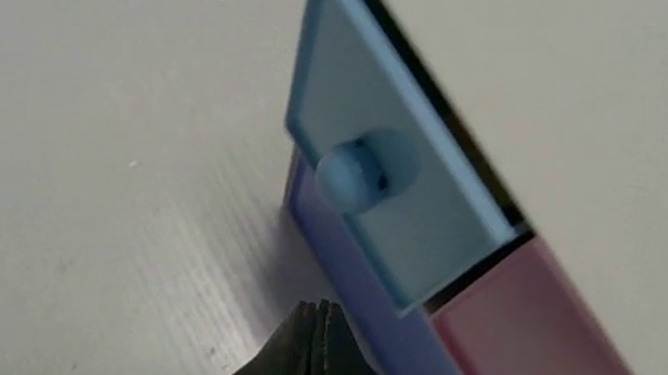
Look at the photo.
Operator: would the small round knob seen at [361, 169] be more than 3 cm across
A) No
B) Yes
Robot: A
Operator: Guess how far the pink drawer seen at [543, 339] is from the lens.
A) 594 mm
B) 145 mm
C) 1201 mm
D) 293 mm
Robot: B
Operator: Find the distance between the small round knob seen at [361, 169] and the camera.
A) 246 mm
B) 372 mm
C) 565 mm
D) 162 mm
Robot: D
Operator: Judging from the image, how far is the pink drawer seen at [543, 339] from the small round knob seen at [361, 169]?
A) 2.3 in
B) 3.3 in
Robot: A
